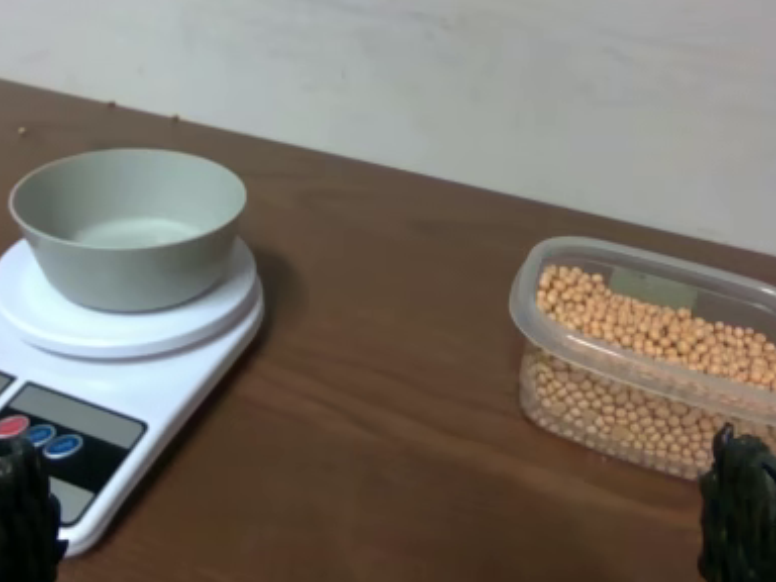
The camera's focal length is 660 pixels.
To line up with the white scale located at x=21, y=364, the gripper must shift left.
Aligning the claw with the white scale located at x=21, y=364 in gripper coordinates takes 0.168 m left and 0.097 m down.
